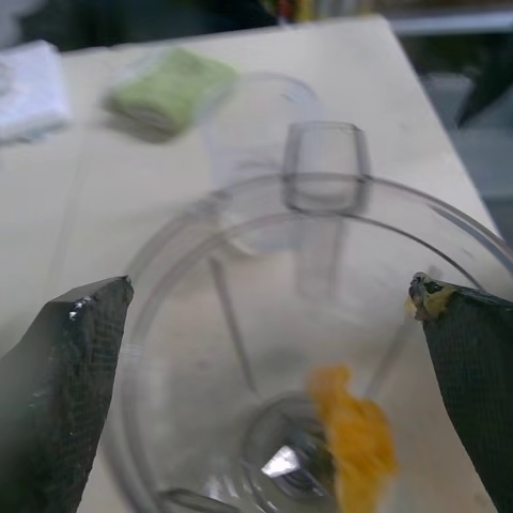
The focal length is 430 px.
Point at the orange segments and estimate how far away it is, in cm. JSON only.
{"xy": [353, 438], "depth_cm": 21.4}
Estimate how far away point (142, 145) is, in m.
0.472
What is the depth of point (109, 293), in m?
0.086
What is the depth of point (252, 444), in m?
0.262
